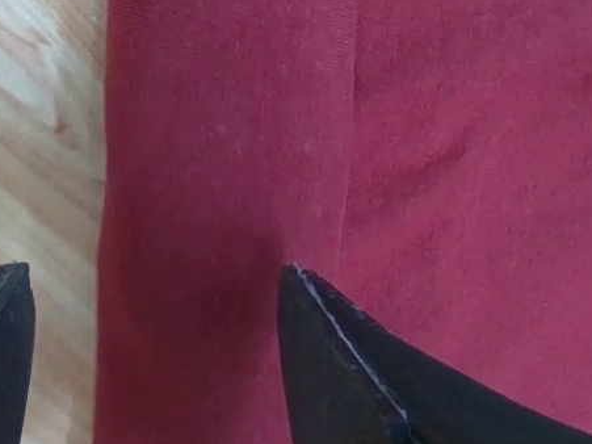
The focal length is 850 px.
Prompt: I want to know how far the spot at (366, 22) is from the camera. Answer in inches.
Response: 7.7 in

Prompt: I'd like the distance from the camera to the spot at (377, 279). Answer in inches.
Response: 8.2 in

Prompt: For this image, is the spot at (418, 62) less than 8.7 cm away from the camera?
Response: No

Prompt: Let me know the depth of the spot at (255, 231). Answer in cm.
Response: 16.6 cm

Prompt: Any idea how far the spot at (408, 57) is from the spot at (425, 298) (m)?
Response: 0.059 m

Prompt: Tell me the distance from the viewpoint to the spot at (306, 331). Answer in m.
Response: 0.125 m

